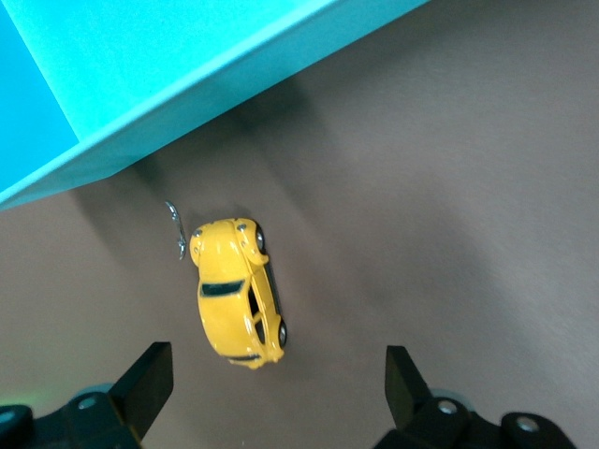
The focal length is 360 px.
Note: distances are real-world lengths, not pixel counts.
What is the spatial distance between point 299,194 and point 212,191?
59 millimetres

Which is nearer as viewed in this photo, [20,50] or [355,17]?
[355,17]

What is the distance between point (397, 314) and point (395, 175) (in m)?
0.09

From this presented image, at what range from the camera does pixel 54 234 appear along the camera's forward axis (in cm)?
28.1

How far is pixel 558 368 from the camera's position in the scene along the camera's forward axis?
22.7cm

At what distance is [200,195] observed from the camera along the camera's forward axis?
246 millimetres

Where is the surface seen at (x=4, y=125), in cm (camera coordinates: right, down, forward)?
(-16.3, -5.6, 19.7)

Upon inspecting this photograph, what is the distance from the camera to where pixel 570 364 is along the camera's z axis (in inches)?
8.85

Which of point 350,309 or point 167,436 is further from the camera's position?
point 167,436

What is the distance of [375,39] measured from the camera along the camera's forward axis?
0.647ft

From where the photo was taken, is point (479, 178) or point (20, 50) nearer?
point (479, 178)

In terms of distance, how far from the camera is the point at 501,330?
0.23 m

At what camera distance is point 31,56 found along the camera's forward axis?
236 millimetres

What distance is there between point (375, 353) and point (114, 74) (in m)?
0.26

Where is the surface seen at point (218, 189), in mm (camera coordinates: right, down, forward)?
(-56, -26, 242)

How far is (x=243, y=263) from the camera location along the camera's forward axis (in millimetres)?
226

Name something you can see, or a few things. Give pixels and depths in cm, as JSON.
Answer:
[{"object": "car", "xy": [238, 291], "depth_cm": 22.1}]

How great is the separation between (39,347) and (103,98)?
231 mm
